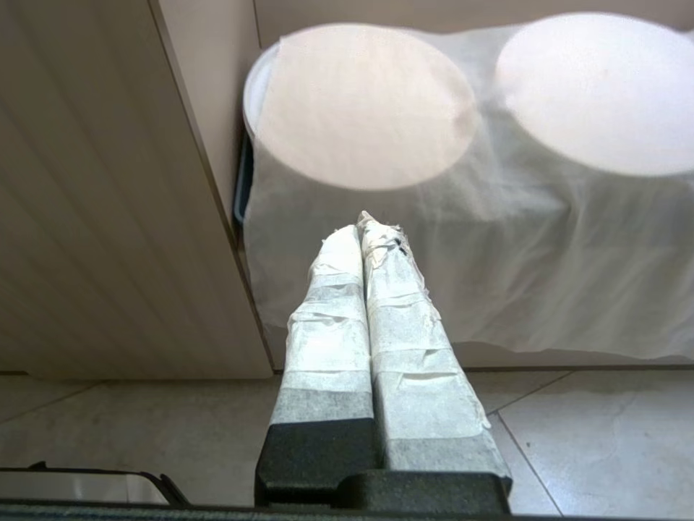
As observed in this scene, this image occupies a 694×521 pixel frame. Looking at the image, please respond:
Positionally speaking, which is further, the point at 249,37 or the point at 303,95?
the point at 249,37

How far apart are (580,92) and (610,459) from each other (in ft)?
1.914

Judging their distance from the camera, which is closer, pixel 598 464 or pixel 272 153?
pixel 272 153

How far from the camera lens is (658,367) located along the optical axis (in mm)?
822

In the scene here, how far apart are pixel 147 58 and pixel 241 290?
0.287 m

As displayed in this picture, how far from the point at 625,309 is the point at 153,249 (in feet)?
1.803

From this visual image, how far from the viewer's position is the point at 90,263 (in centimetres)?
45.4

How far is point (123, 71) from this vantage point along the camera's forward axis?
0.890 ft

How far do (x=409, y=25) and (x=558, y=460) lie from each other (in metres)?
0.687

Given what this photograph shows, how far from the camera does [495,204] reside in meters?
0.452

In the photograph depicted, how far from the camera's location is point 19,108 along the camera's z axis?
28.8 centimetres

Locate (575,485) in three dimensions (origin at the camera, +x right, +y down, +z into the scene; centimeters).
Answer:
(35.2, 34.9, 72.7)

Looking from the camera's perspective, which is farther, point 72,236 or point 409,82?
point 409,82

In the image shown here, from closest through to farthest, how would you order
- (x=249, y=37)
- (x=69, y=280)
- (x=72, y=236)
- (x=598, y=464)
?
(x=72, y=236) → (x=69, y=280) → (x=249, y=37) → (x=598, y=464)

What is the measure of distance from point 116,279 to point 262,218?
18.3cm

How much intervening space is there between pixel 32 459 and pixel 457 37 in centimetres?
89.5

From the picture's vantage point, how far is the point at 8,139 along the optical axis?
310 millimetres

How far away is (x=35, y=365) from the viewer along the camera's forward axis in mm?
694

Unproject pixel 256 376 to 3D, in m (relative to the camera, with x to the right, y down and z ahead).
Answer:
(-0.151, 0.193, 0.759)

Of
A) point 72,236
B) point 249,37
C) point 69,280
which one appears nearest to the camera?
point 72,236

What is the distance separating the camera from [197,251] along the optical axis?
1.452ft

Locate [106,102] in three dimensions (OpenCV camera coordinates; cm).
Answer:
(-15.6, -10.2, 28.9)

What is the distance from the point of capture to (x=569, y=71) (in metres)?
0.503
